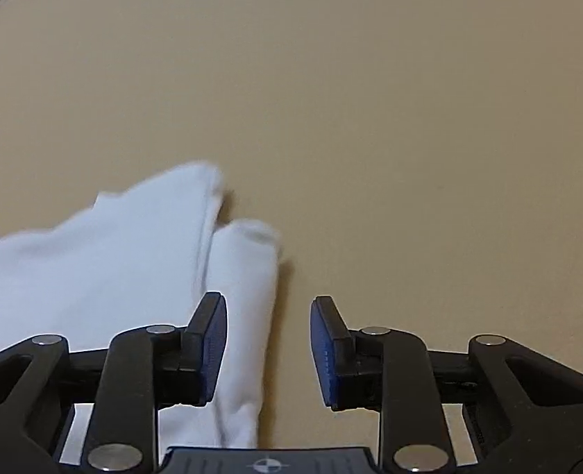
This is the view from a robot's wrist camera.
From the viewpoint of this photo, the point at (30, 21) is 38.1 inches away.
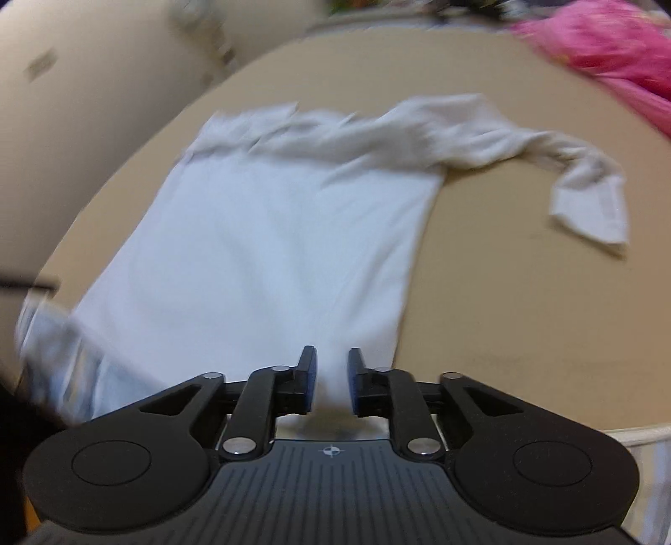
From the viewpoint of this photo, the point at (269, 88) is 20.2 inches away.
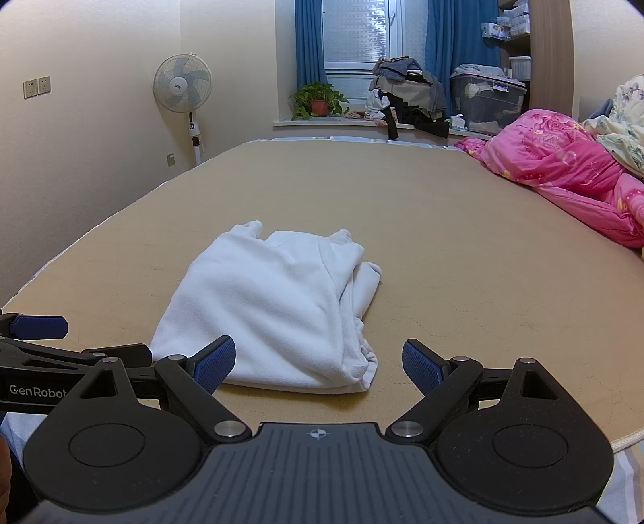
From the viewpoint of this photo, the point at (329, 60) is 90.9 inches away.
